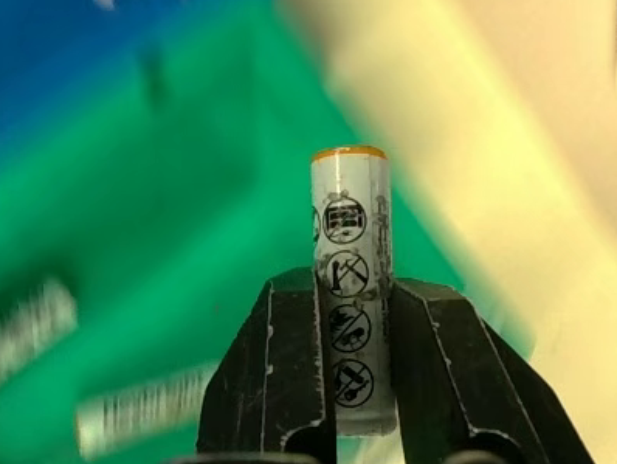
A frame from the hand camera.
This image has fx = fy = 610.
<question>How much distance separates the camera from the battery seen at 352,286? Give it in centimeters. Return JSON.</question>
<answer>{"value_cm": 10.3}</answer>
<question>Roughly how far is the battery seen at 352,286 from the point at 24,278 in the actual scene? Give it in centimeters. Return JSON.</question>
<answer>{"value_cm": 12.3}</answer>
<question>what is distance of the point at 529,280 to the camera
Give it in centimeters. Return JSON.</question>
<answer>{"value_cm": 24.5}</answer>
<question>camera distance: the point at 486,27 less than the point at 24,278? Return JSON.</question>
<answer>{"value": false}</answer>
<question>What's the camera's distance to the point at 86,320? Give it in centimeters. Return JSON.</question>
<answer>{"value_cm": 19.2}</answer>
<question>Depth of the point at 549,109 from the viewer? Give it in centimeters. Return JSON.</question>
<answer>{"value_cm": 25.8}</answer>
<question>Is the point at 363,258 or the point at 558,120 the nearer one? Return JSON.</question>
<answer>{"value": "point at 363,258"}</answer>
